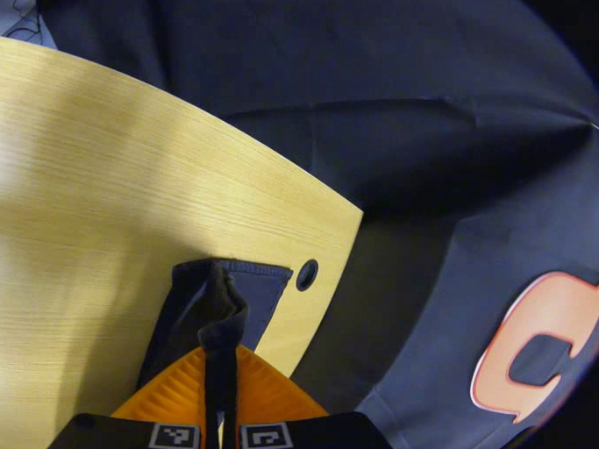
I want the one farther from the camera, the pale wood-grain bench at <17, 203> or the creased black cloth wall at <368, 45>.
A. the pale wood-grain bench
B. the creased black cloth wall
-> B. the creased black cloth wall
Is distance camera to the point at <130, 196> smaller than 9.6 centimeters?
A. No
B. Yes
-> A. No
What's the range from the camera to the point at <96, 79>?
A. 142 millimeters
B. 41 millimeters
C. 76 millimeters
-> A. 142 millimeters
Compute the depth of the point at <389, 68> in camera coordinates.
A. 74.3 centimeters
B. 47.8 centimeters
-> B. 47.8 centimeters
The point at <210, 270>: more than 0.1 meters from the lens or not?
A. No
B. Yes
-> B. Yes
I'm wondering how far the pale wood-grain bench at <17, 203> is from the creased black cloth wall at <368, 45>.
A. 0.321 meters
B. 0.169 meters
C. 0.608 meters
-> C. 0.608 meters
